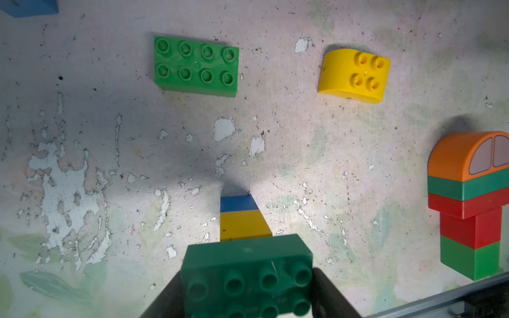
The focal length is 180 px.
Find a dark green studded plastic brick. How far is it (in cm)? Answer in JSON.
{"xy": [245, 256], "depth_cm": 7.9}
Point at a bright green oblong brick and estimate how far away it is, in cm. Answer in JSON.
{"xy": [196, 70], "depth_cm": 13.6}
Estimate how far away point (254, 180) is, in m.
0.176
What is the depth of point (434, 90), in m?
0.183
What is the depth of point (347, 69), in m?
0.150
